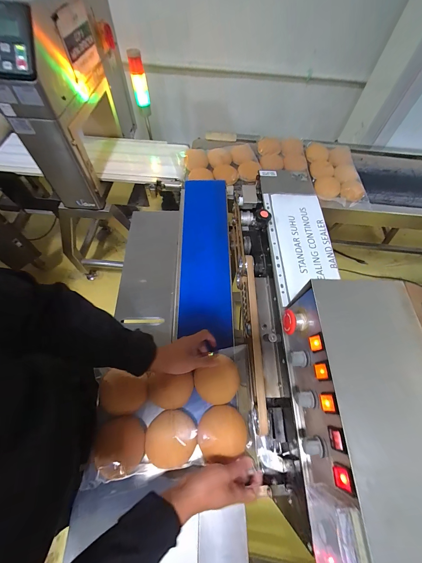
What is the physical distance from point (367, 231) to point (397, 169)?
91.6cm

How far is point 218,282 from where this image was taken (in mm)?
846

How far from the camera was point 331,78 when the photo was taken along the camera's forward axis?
1274 millimetres

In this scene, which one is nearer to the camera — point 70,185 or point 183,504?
point 183,504

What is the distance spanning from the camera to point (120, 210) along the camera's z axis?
100.0 centimetres

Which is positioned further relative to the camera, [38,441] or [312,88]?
[312,88]

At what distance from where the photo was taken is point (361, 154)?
3.417 feet

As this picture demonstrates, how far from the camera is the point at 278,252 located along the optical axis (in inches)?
20.48

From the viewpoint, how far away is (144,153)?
98.3 cm

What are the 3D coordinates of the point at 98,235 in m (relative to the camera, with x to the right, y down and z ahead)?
(-0.765, -0.314, 1.596)

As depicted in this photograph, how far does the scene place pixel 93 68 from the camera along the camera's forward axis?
788 mm

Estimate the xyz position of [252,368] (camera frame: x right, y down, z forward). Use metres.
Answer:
(0.085, 0.179, 0.486)

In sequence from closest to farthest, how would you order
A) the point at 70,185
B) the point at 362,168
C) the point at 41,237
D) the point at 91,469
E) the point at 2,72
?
the point at 91,469 → the point at 2,72 → the point at 70,185 → the point at 362,168 → the point at 41,237

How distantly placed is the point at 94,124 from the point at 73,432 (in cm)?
111.3

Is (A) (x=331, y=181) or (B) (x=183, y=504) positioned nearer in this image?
(B) (x=183, y=504)

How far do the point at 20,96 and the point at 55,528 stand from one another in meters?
0.95

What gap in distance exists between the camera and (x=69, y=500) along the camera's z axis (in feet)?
1.39

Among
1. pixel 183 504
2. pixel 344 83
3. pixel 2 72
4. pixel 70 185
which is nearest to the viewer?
pixel 183 504

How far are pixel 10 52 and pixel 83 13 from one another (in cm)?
32.7

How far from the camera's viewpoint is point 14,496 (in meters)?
0.41

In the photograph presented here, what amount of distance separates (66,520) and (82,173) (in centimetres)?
92.4

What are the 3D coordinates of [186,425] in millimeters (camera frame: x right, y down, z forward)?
(-47, 275, 447)

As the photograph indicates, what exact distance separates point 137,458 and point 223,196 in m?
0.75
